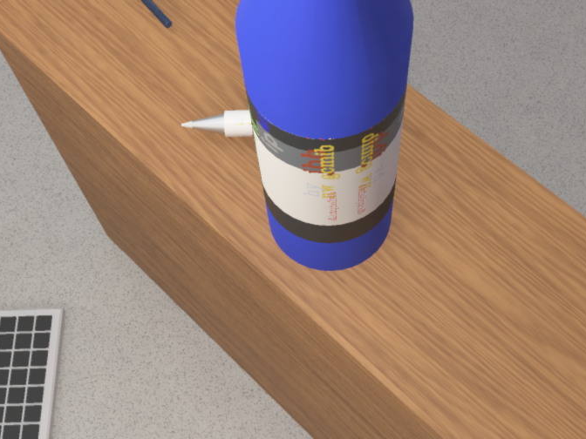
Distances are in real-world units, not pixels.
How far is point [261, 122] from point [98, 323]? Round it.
approximately 0.57 m
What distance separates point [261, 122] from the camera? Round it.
approximately 0.39 m
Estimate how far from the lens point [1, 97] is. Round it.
approximately 1.05 m
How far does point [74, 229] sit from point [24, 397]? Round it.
approximately 0.20 m
